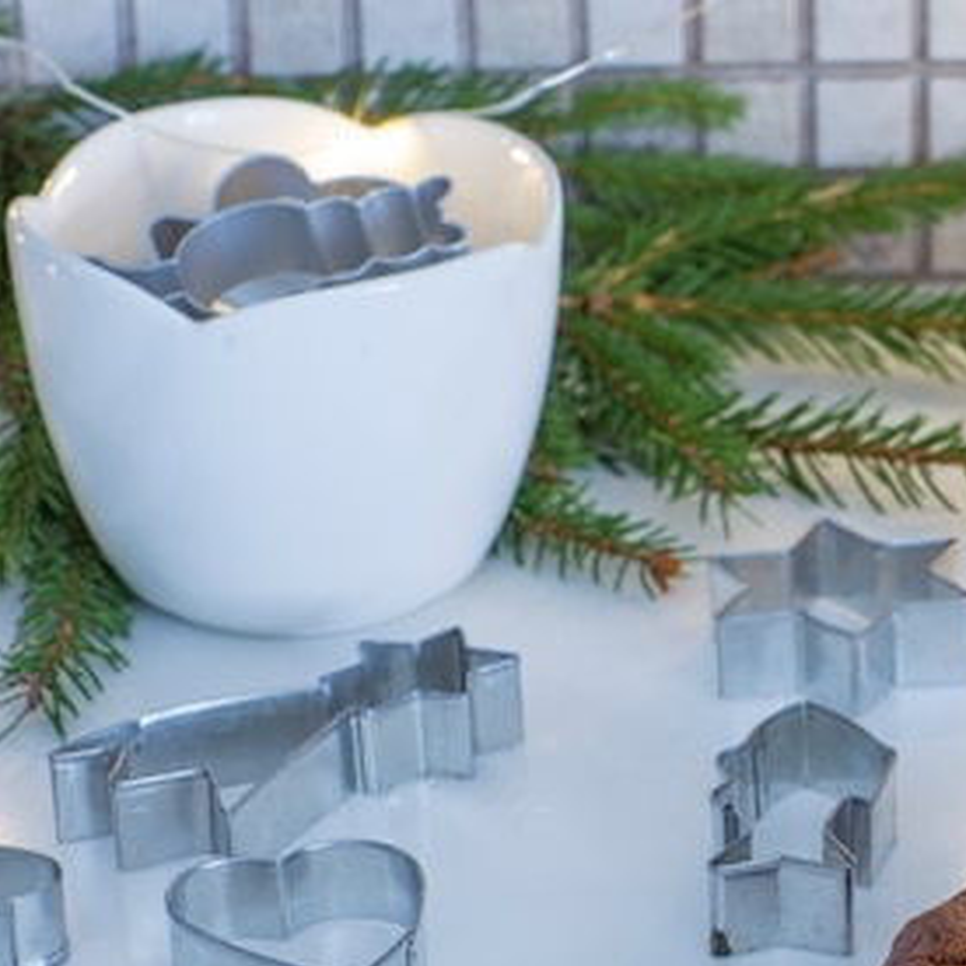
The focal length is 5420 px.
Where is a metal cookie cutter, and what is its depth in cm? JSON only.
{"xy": [285, 754], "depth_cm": 116.0}
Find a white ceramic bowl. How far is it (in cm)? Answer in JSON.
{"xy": [302, 379], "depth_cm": 117.1}
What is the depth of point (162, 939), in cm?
109.2
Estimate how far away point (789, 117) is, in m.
1.406
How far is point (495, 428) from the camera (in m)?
1.213
